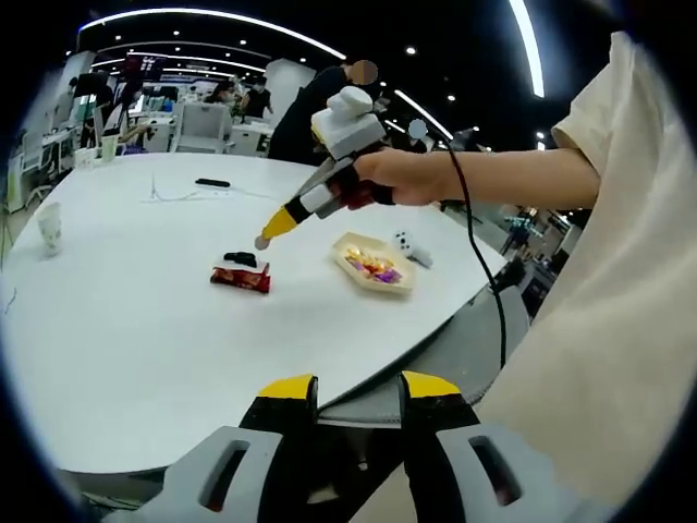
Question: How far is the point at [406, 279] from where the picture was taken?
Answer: 20.8 in from the camera.

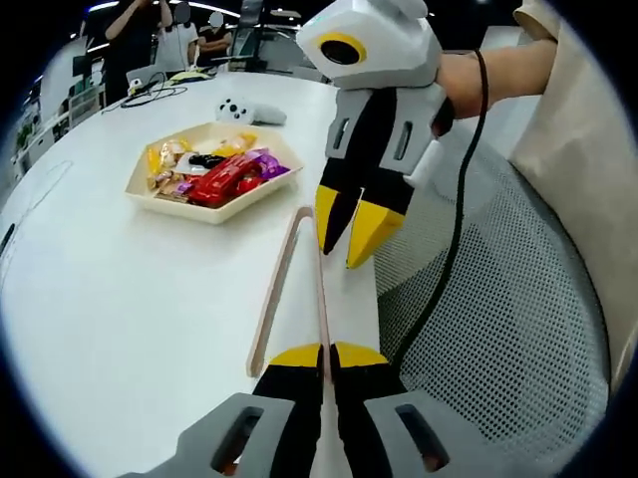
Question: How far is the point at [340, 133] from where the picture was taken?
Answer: 5.5 in from the camera.

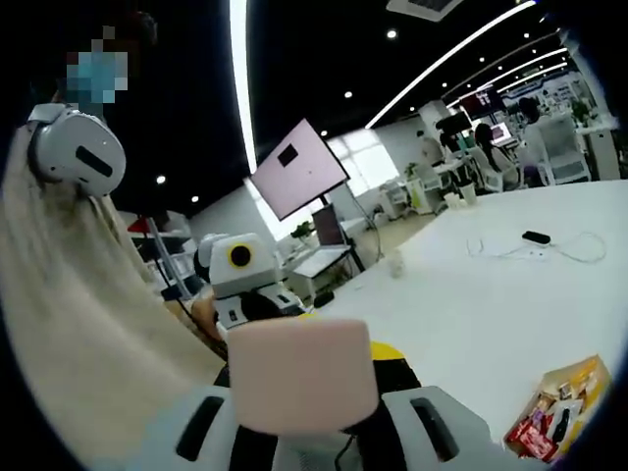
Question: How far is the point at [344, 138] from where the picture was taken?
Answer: 197.4 in from the camera.

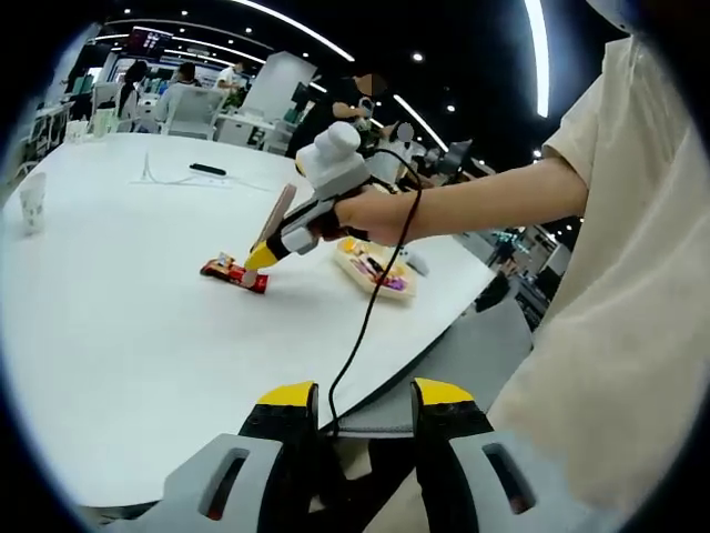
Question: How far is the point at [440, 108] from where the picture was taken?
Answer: 152.7 in from the camera.

